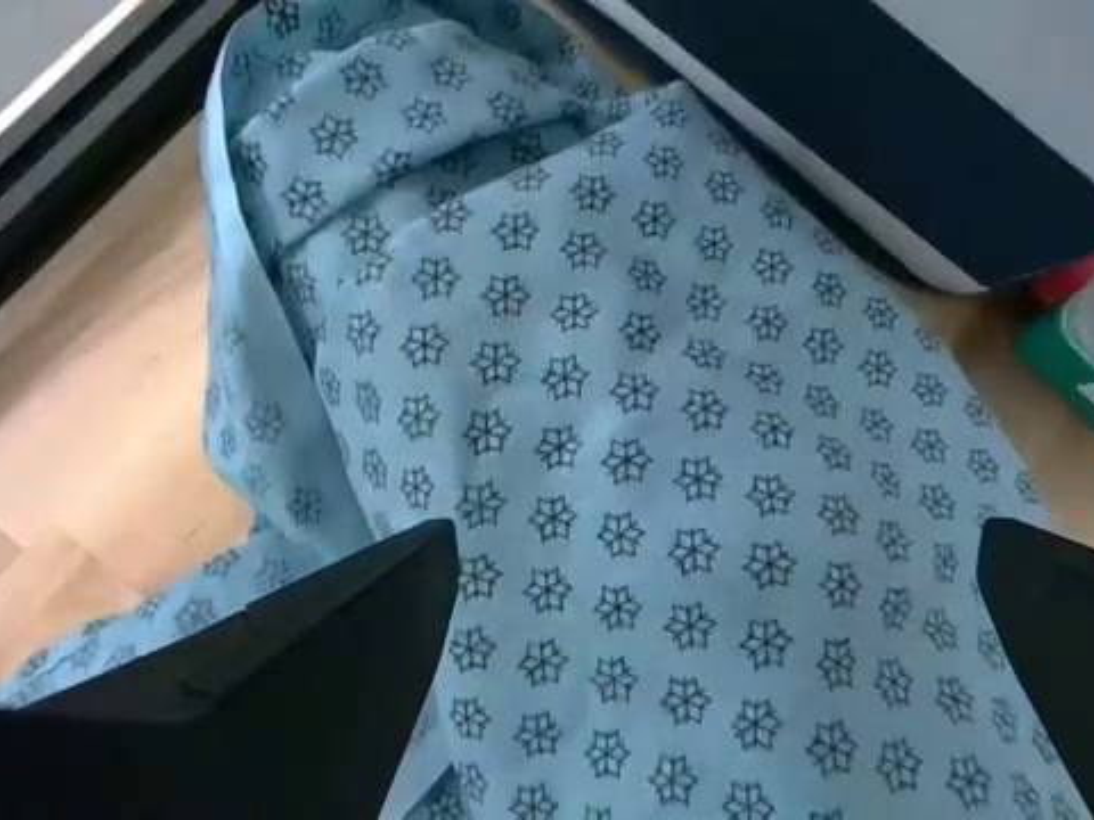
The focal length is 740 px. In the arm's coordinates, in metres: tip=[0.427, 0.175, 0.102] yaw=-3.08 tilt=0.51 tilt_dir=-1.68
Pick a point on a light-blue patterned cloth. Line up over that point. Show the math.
Light-blue patterned cloth: at (554, 345)
Where the gripper would land: (687, 540)
Gap right in the picture ≈ -0.027 m
Gap up in the picture ≈ 0.042 m
Picture right, in the arm's axes = (cos(yaw), sin(yaw)) = (cos(-3.08), sin(-3.08)) = (-0.998, -0.062)
Picture up, in the arm's axes = (-sin(yaw), cos(yaw)) = (0.062, -0.998)
Move = gap right · picture right + gap up · picture up = -0.027 · (-0.998, -0.062) + 0.042 · (0.062, -0.998) = (0.030, -0.040) m
Goal = tip + move = (0.427, 0.175) + (0.030, -0.040) = (0.457, 0.135) m
Distance to move = √(0.030² + (-0.040)²) = 0.050 m
Lined up before the move (within 0.02 m)? 0.050 ≥ 0.02, so no
